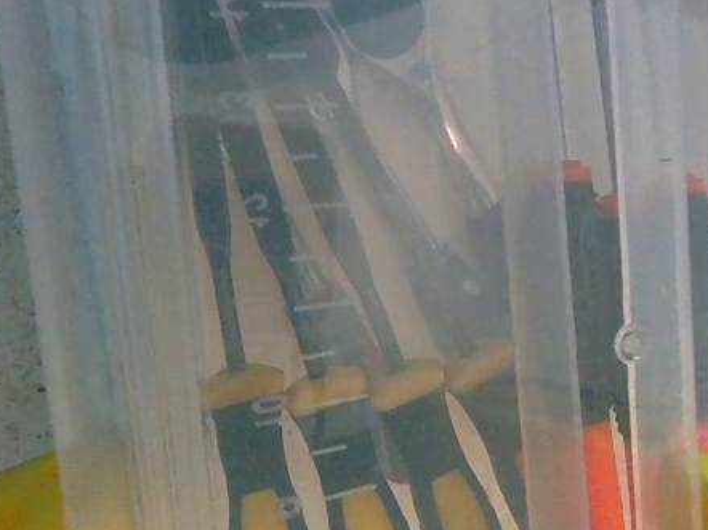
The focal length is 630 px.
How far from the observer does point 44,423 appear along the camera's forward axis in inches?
6.53

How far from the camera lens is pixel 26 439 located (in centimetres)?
16.4

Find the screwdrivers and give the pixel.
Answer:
[367,509]

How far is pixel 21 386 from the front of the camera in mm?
163

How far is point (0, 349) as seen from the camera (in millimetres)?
161

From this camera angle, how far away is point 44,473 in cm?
8.3

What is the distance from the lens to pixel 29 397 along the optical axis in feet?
0.538

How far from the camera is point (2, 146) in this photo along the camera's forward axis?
16.0 centimetres
